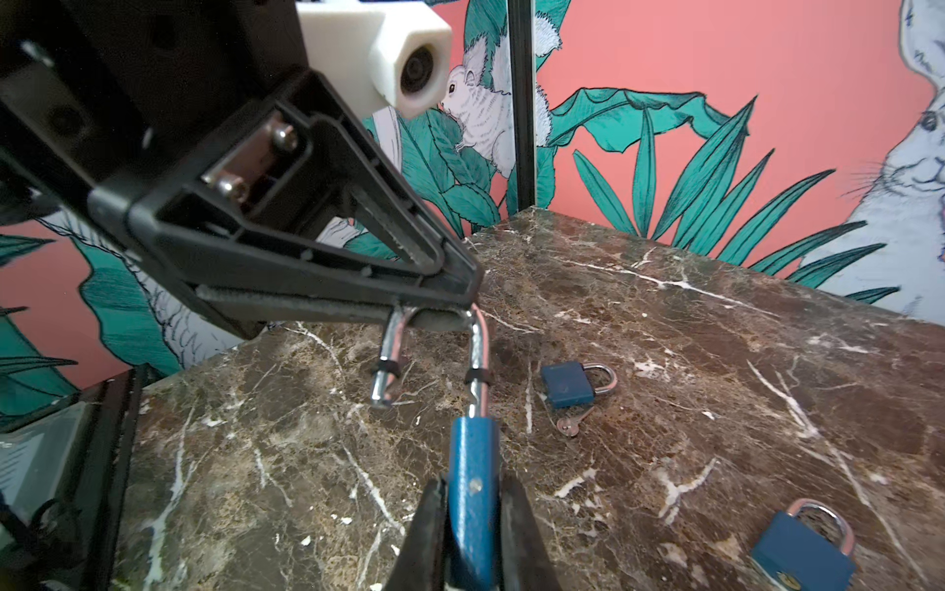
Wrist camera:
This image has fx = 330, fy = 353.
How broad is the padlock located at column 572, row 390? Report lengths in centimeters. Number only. 4.0
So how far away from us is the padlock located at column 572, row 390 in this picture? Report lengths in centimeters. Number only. 31.3
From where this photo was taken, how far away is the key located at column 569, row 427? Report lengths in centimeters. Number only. 29.8
